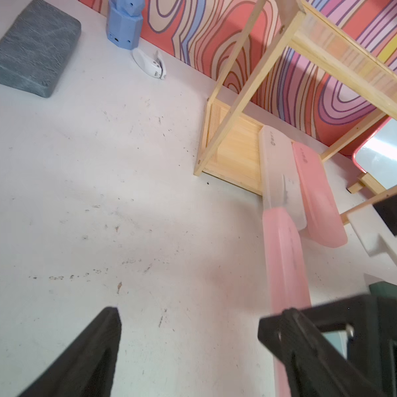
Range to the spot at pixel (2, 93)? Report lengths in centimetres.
28.9 centimetres
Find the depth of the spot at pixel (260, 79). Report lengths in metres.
0.232 metres
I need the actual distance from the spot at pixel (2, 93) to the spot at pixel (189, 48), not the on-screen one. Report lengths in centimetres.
38.6 centimetres
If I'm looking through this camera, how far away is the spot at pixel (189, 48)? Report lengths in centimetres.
51.8 centimetres
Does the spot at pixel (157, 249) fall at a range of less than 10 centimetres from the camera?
no
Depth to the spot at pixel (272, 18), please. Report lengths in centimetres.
46.0 centimetres
